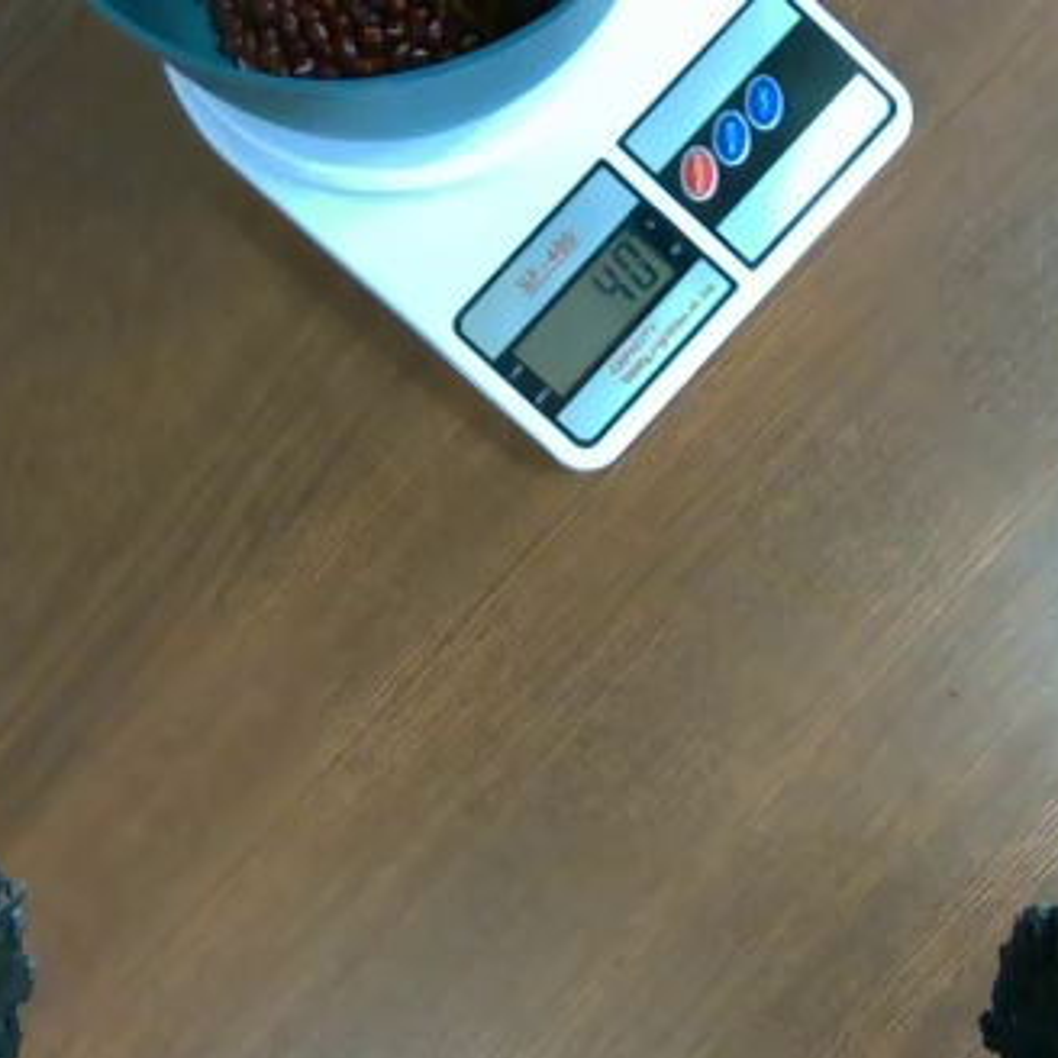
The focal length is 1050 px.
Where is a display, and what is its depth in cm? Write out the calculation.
Pixel: (624, 285)
Edges: (535, 375), (654, 247)
Size in the image = sqrt((654 - 535)**2 + (375 - 247)**2) = 175 px
Physical size ~ 5.2 cm
Distance = focal length * physical size / size in the image = 1050 * 5.2 / 175 = 31.2 cm
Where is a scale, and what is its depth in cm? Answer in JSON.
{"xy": [578, 230], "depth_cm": 31.0}
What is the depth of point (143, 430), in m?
0.333
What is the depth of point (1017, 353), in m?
0.322
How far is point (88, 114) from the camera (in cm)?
34.0
